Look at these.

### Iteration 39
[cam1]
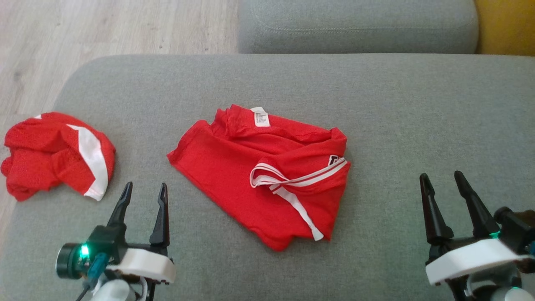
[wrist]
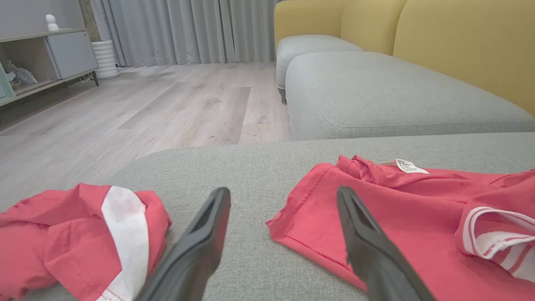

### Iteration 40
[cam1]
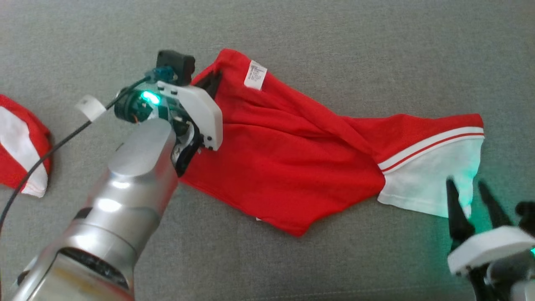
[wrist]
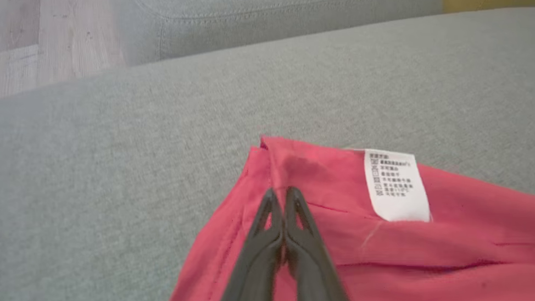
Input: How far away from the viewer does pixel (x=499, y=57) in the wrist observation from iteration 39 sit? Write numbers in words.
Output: three feet
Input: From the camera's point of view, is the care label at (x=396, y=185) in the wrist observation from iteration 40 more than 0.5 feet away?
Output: no
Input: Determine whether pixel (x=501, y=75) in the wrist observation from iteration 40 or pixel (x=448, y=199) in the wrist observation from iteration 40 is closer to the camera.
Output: pixel (x=448, y=199) in the wrist observation from iteration 40
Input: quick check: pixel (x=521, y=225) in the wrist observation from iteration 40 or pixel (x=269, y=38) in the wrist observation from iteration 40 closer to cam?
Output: pixel (x=521, y=225) in the wrist observation from iteration 40
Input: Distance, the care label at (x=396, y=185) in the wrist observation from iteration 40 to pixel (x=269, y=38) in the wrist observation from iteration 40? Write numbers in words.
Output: one foot
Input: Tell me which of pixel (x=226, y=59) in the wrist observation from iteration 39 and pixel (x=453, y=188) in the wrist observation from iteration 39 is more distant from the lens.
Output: pixel (x=226, y=59) in the wrist observation from iteration 39
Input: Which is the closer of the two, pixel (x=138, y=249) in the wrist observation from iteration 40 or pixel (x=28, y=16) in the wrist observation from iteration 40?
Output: pixel (x=138, y=249) in the wrist observation from iteration 40
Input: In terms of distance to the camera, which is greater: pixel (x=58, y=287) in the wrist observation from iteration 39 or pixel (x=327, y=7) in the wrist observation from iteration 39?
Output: pixel (x=327, y=7) in the wrist observation from iteration 39
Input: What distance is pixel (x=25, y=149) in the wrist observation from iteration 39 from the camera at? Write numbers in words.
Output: five feet
